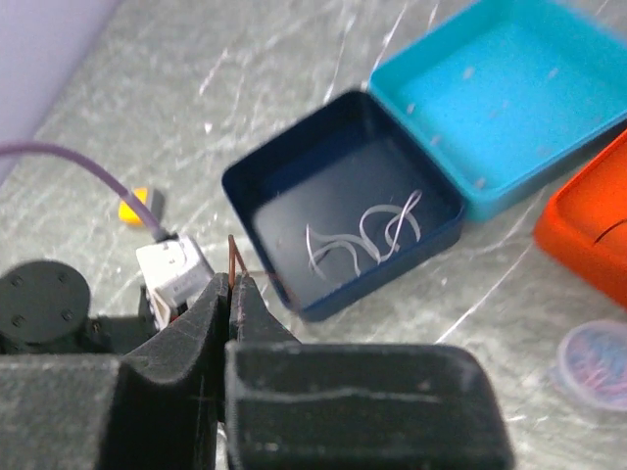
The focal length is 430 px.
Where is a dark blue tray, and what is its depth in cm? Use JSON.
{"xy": [343, 164], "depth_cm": 47.9}
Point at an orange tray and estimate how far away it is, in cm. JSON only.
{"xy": [597, 229], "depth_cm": 36.5}
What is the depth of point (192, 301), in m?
0.32
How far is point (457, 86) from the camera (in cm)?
46.2
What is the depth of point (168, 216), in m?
0.54
